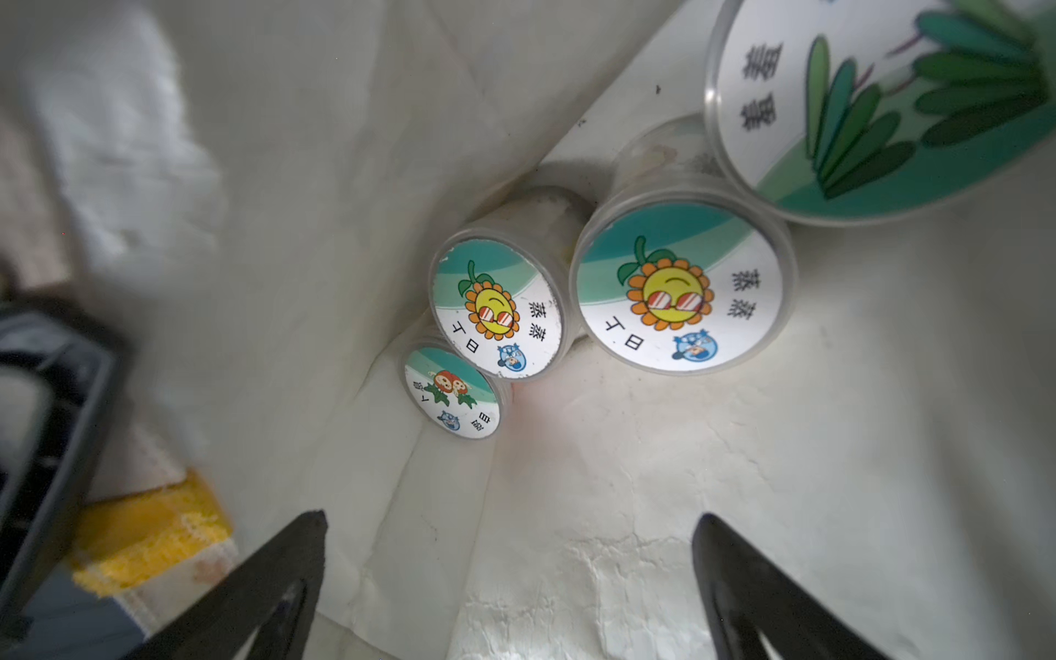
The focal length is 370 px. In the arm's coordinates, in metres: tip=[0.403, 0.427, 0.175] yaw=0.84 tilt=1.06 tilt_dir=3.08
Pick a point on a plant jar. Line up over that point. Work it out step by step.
Plant jar: at (891, 102)
Spot straight below the gripper: (711, 494)
Gap right in the image ~ 0.086 m
Gap up in the image ~ 0.102 m
Image right, in the arm's axes = (cos(yaw), sin(yaw)) = (cos(0.84), sin(0.84)) = (0.667, 0.745)
Image up, in the arm's axes = (-sin(yaw), cos(yaw)) = (-0.745, 0.667)
Move = gap right * image right + gap up * image up = 0.086 * (0.667, 0.745) + 0.102 * (-0.745, 0.667) = (-0.019, 0.132) m
Target = tip + move = (0.403, 0.427) + (-0.019, 0.132) = (0.384, 0.559) m
Length of the move = sqrt((-0.019)**2 + 0.132**2) = 0.133 m
Lined up before the move (within 0.02 m)? 0.133 >= 0.02, so no
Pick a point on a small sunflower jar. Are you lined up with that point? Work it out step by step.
Small sunflower jar: at (496, 311)
Spot straight below the gripper: (711, 494)
Gap right in the image ~ -0.061 m
Gap up in the image ~ 0.081 m
Image right, in the arm's axes = (cos(yaw), sin(yaw)) = (cos(0.84), sin(0.84)) = (0.667, 0.745)
Image up, in the arm's axes = (-sin(yaw), cos(yaw)) = (-0.745, 0.667)
Move = gap right * image right + gap up * image up = -0.061 * (0.667, 0.745) + 0.081 * (-0.745, 0.667) = (-0.101, 0.009) m
Target = tip + move = (0.403, 0.427) + (-0.101, 0.009) = (0.302, 0.436) m
Length of the move = sqrt((-0.101)**2 + 0.009**2) = 0.101 m
Lined up (within 0.02 m)? 0.101 >= 0.02, so no
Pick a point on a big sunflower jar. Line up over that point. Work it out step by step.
Big sunflower jar: at (682, 292)
Spot straight below the gripper: (711, 494)
Gap right in the image ~ 0.021 m (measured parallel to the ground, though from here the point appears left of the landing spot)
Gap up in the image ~ 0.075 m
Image right, in the arm's axes = (cos(yaw), sin(yaw)) = (cos(0.84), sin(0.84)) = (0.667, 0.745)
Image up, in the arm's axes = (-sin(yaw), cos(yaw)) = (-0.745, 0.667)
Move = gap right * image right + gap up * image up = 0.021 * (0.667, 0.745) + 0.075 * (-0.745, 0.667) = (-0.042, 0.066) m
Target = tip + move = (0.403, 0.427) + (-0.042, 0.066) = (0.361, 0.493) m
Length of the move = sqrt((-0.042)**2 + 0.066**2) = 0.078 m
Lined up before the move (within 0.02 m)? 0.078 >= 0.02, so no
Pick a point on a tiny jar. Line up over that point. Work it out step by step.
Tiny jar: at (452, 402)
Spot straight below the gripper: (711, 494)
Gap right in the image ~ -0.139 m
Gap up in the image ~ 0.046 m
Image right, in the arm's axes = (cos(yaw), sin(yaw)) = (cos(0.84), sin(0.84)) = (0.667, 0.745)
Image up, in the arm's axes = (-sin(yaw), cos(yaw)) = (-0.745, 0.667)
Move = gap right * image right + gap up * image up = -0.139 * (0.667, 0.745) + 0.046 * (-0.745, 0.667) = (-0.127, -0.073) m
Target = tip + move = (0.403, 0.427) + (-0.127, -0.073) = (0.276, 0.354) m
Length of the move = sqrt((-0.127)**2 + (-0.073)**2) = 0.146 m
Lined up before the move (within 0.02 m)? 0.146 >= 0.02, so no
